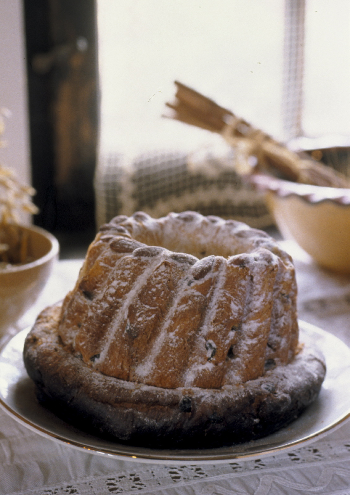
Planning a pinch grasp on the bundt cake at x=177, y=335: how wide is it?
22cm
